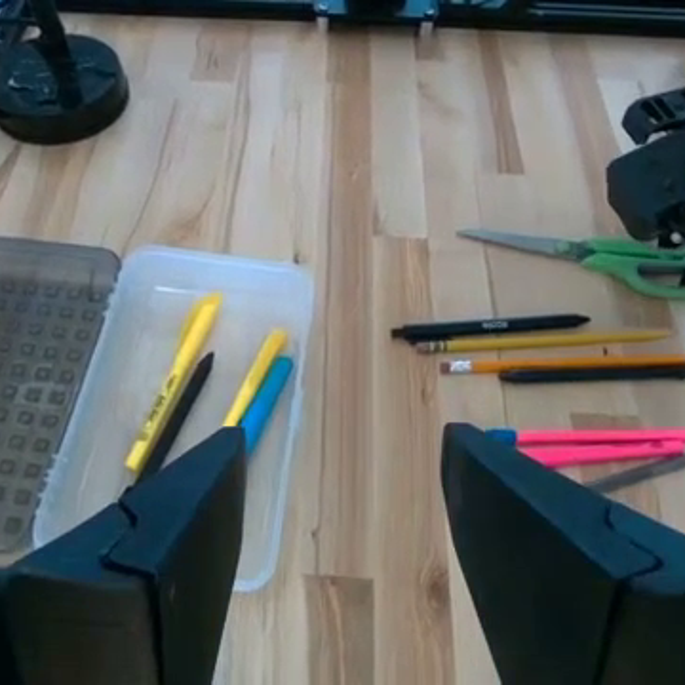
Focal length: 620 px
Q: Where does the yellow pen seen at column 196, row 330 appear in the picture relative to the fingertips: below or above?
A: above
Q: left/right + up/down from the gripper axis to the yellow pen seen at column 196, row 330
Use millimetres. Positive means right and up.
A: [-77, -79]
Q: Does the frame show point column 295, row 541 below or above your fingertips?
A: below
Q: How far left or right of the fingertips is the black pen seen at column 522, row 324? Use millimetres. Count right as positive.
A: 154
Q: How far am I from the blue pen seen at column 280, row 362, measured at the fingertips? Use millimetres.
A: 308
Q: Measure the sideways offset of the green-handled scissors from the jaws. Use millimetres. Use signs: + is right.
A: 245
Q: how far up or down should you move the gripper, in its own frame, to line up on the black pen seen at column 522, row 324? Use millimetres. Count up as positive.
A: -79
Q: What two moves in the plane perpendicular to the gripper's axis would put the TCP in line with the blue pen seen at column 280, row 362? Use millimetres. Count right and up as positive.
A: [-19, -96]
